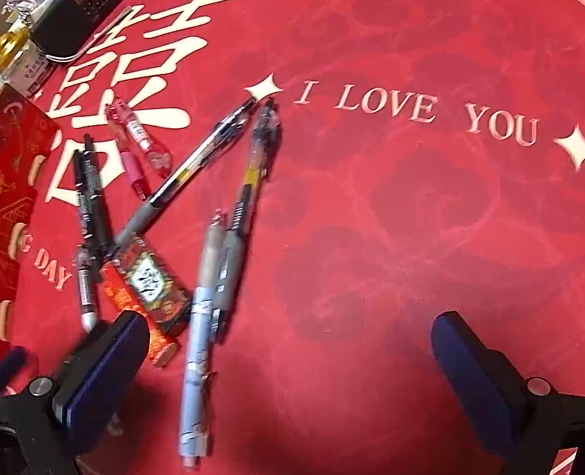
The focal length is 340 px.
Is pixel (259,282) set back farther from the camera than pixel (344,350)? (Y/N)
Y.

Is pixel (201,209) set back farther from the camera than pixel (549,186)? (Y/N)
Y.

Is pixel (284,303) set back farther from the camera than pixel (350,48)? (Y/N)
N.

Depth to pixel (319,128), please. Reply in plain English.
Pixel (319,128) is at a depth of 18.4 centimeters.

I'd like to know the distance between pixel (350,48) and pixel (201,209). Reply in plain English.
A straight line from pixel (350,48) to pixel (201,209) would be 14.1 centimeters long.

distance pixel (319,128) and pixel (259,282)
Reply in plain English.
The distance separating pixel (319,128) and pixel (259,282) is roughly 9.0 centimeters.

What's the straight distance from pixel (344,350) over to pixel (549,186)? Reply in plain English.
Pixel (344,350) and pixel (549,186) sit about 12.5 centimeters from each other.

